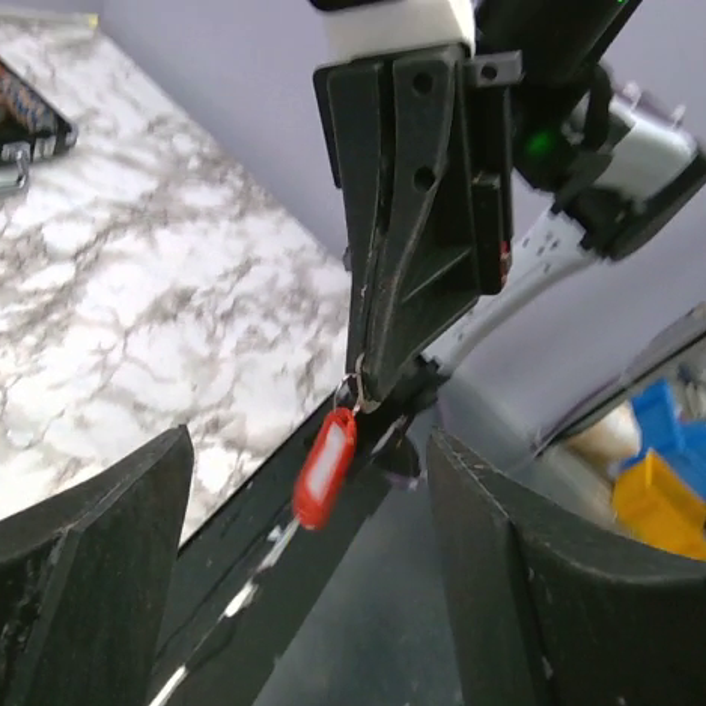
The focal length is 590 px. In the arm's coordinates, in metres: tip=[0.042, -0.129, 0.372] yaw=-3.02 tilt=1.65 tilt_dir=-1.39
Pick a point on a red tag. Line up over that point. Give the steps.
Red tag: at (331, 455)
Where the gripper would land: below the picture
Offset right in the picture ≈ 0.034 m
Offset up in the picture ≈ 0.036 m
Picture right, in the arm's axes = (cos(yaw), sin(yaw)) = (cos(-3.02), sin(-3.02)) = (-0.993, -0.121)
Picture up, in the arm's axes = (-sin(yaw), cos(yaw)) = (0.121, -0.993)
Move = offset right × picture right + offset up × picture up = 0.034 × (-0.993, -0.121) + 0.036 × (0.121, -0.993) = (-0.029, -0.040) m
Target = tip + move = (0.042, -0.129) + (-0.029, -0.040) = (0.013, -0.169) m
Length of the move = √((-0.029)² + (-0.040)²) = 0.049 m
Lined up before moving (within 0.02 m)? 0.049 ≥ 0.02, so no
